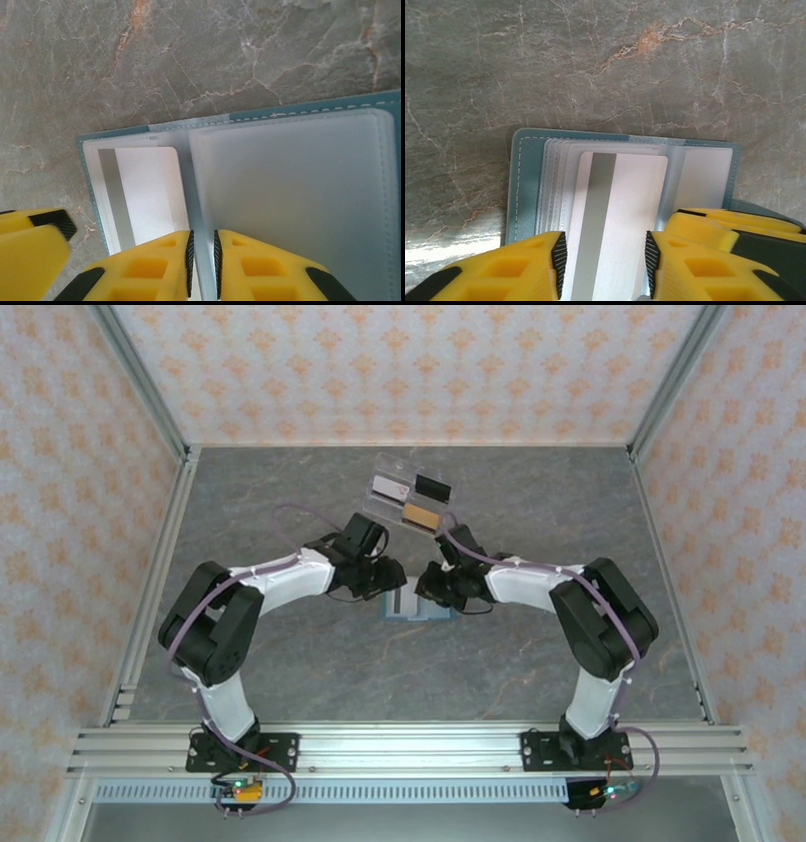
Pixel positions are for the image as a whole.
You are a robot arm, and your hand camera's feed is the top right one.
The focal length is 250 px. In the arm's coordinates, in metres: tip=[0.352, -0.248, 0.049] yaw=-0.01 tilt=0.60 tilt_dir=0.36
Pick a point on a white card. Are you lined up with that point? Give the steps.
White card: at (621, 207)
Going straight down, the gripper lands at: (579, 217)
Gap right in the picture ≈ 0.023 m
Gap up in the picture ≈ -0.001 m
Picture right, in the arm's axes = (cos(yaw), sin(yaw)) = (cos(-0.01), sin(-0.01)) = (1.000, -0.010)
Picture up, in the arm's axes = (-sin(yaw), cos(yaw)) = (0.010, 1.000)
Move = gap right × picture right + gap up × picture up = 0.023 × (1.000, -0.010) + (-0.001) × (0.010, 1.000) = (0.023, -0.001) m
Target = tip + move = (0.352, -0.248) + (0.023, -0.001) = (0.375, -0.249) m
Distance to move = √(0.023² + (-0.001)²) = 0.023 m
Lined up (within 0.02 m)? 0.023 ≥ 0.02, so no
